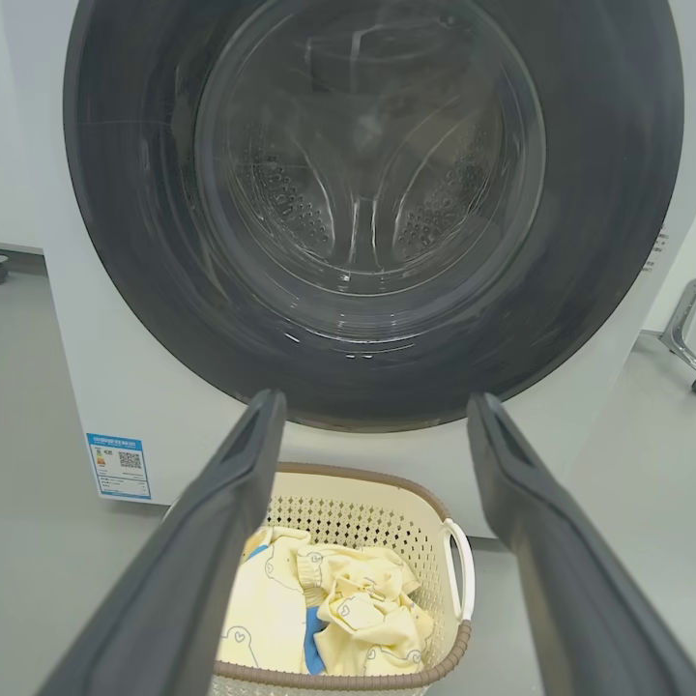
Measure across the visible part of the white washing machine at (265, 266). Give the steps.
Real size ≈ 54.9 cm
Opposite edges: (48, 266), (643, 266)
Apparent size = 643 − 48 = 595 px
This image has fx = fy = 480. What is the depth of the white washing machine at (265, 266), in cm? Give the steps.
Depth = focal length × real size ÷ apparent size = 480 × 54.9 ÷ 595 = 44.3 cm
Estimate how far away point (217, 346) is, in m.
0.468
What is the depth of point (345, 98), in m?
0.415
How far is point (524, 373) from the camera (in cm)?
46.4
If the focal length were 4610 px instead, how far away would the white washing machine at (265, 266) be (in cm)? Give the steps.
Depth = focal length × real size ÷ apparent size = 4610 × 54.9 ÷ 595 = 425.4 cm
